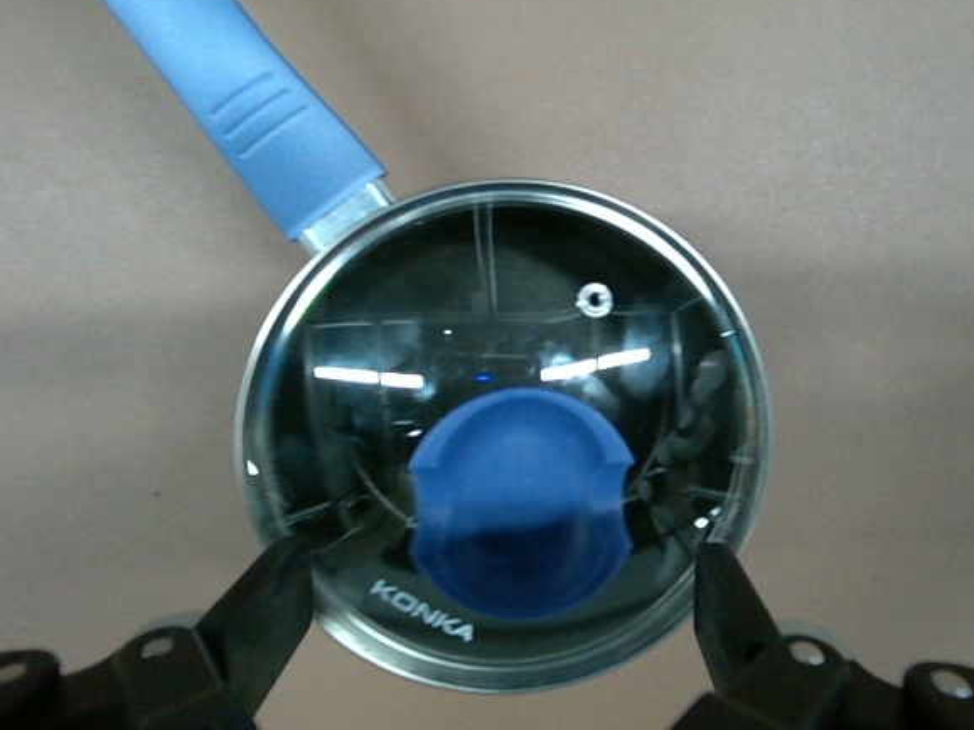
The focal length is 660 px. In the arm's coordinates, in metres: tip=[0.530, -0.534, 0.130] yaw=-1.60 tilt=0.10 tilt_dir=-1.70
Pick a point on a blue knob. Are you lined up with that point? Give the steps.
Blue knob: at (523, 503)
Going straight down, the gripper lands at: (503, 574)
Gap right in the picture ≈ 0.007 m
Gap up in the picture ≈ 0.017 m
Picture right, in the arm's axes = (cos(yaw), sin(yaw)) = (cos(-1.60), sin(-1.60)) = (-0.029, -1.000)
Picture up, in the arm's axes = (-sin(yaw), cos(yaw)) = (1.000, -0.029)
Move = gap right · picture right + gap up · picture up = 0.007 · (-0.029, -1.000) + 0.017 · (1.000, -0.029) = (0.017, -0.007) m
Goal = tip + move = (0.530, -0.534) + (0.017, -0.007) = (0.547, -0.541) m
Distance to move = √(0.017² + (-0.007)²) = 0.018 m
Lined up (within 0.02 m)? 0.018 < 0.02, so yes
